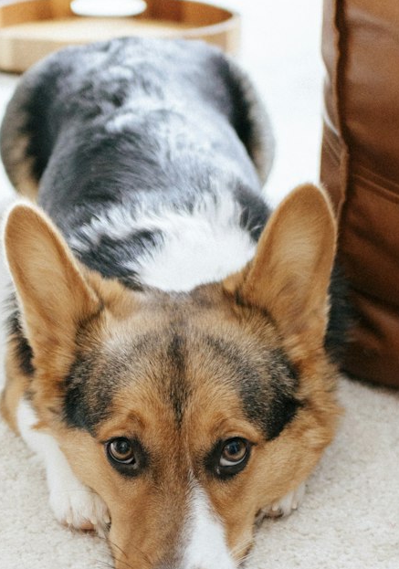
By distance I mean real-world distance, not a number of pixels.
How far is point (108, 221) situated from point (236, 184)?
32 cm

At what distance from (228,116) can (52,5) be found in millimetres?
2125

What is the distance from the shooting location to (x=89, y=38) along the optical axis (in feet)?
14.2

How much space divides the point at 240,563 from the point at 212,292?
444mm

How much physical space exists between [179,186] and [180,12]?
2.67 meters

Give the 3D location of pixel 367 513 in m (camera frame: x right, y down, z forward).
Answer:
(0.29, 0.39, 1.86)

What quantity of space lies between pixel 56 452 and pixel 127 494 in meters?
0.29

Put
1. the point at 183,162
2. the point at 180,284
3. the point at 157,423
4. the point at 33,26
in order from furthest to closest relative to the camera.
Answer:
the point at 33,26, the point at 183,162, the point at 180,284, the point at 157,423

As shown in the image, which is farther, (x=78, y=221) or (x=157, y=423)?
(x=78, y=221)

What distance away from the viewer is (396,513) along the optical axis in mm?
1861

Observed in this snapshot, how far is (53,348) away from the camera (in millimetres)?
1789

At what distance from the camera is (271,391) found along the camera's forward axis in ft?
5.75

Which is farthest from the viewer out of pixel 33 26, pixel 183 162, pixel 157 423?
pixel 33 26

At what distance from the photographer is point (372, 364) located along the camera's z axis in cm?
226

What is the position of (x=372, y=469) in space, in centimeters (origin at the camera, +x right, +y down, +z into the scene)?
(31, 34, 199)

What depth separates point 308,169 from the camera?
3357mm

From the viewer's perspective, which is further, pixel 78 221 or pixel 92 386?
pixel 78 221

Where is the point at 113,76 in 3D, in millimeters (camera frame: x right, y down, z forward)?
(-200, -480, 2631)

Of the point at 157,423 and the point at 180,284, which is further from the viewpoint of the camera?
the point at 180,284

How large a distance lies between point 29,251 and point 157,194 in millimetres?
491

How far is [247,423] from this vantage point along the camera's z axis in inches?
66.1

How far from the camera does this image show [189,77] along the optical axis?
2.77m

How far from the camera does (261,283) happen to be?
1.78 metres
